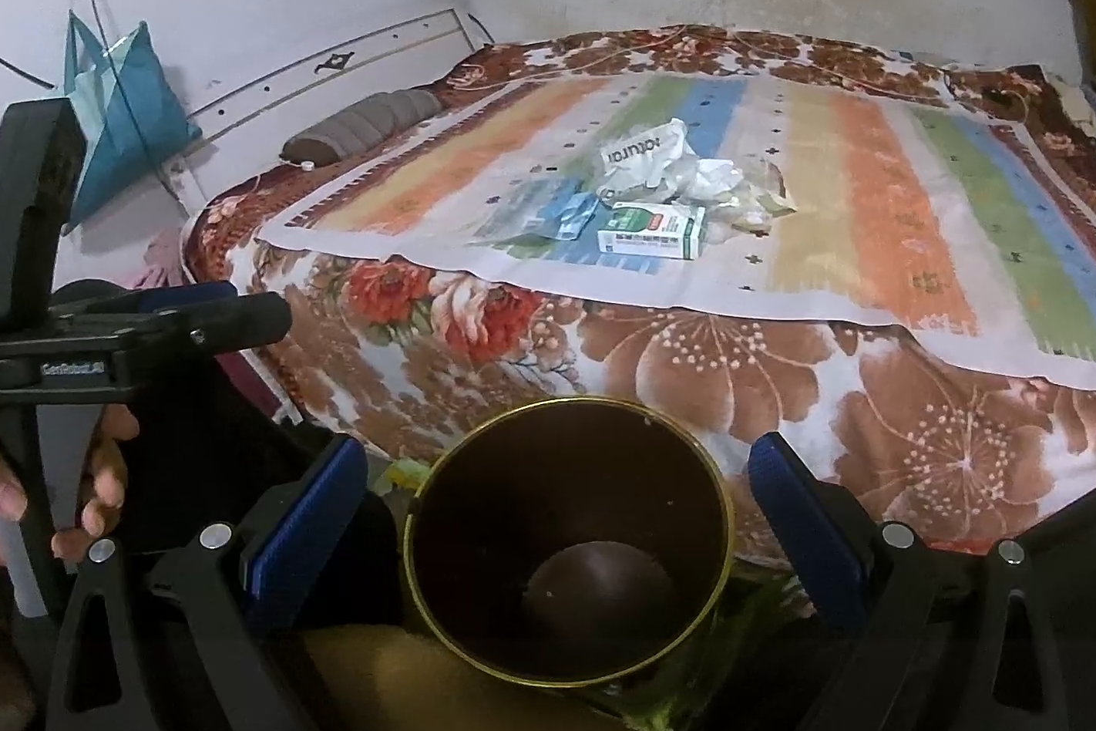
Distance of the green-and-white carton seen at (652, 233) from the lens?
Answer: Approximately 0.443 m.
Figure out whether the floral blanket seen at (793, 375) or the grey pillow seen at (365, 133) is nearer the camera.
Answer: The floral blanket.
